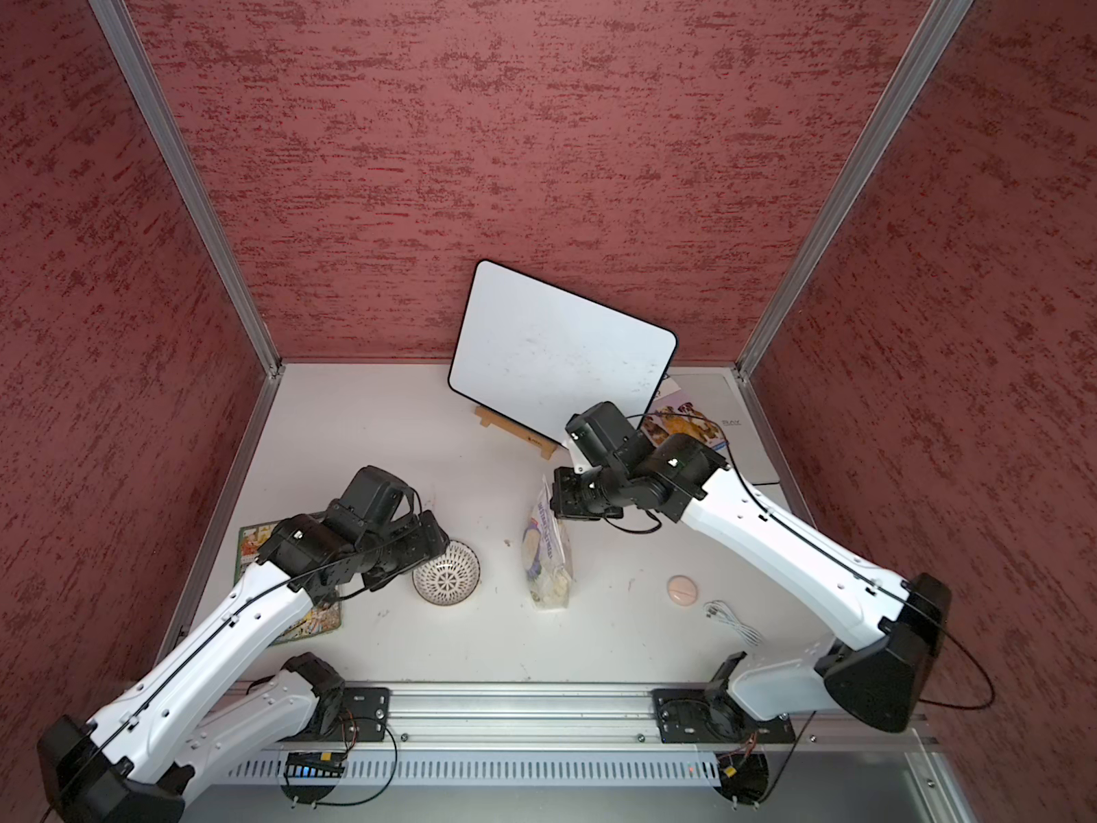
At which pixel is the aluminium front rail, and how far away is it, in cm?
(470, 706), 77.4 cm
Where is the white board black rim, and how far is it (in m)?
(540, 354), 0.977 m
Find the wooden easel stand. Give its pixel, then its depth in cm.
(488, 418), 107.3 cm
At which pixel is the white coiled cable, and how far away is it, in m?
(720, 610), 0.843 m
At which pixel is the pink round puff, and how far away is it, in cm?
(682, 590), 86.5 cm
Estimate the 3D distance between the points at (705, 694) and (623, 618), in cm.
18.5
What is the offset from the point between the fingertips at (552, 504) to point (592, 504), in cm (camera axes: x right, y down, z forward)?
3.5, -2.3, -12.1
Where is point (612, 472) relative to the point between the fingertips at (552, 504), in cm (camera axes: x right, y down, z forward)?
5.1, -7.0, -16.2
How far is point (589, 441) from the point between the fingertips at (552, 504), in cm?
20.6
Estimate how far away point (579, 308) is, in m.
0.906
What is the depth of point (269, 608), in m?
0.464
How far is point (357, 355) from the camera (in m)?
1.267
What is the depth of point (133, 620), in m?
0.790
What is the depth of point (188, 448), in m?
0.935
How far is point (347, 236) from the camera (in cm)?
100.6
